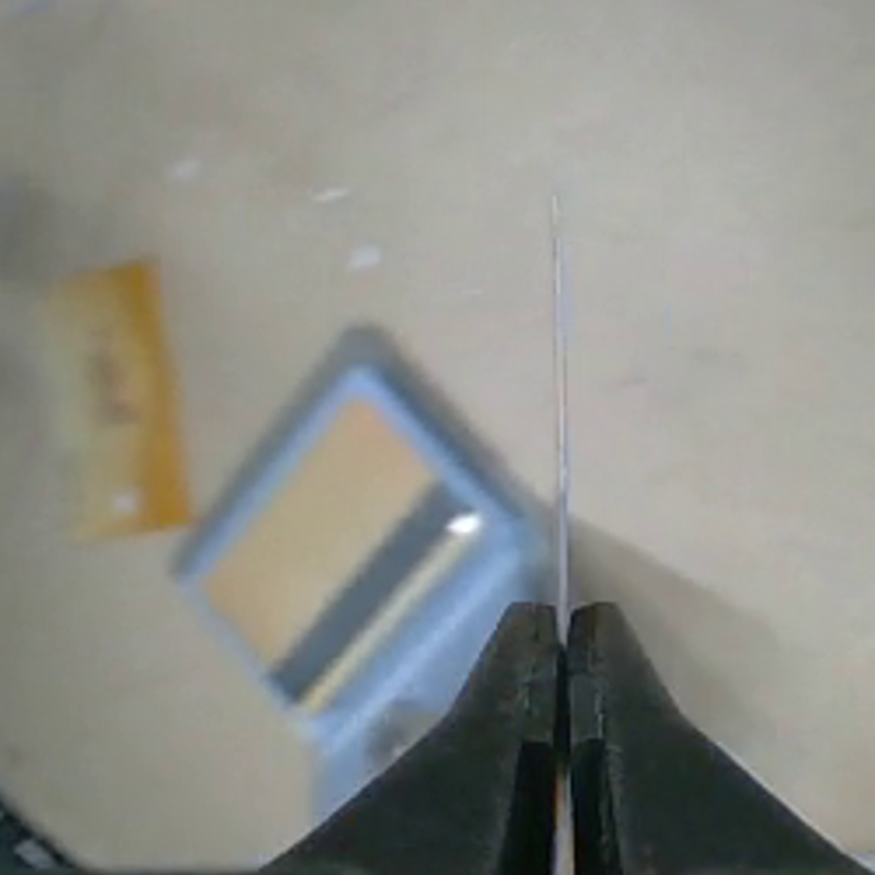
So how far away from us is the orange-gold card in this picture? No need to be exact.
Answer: roughly 17 in
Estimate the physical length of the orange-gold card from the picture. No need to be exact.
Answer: roughly 3 in
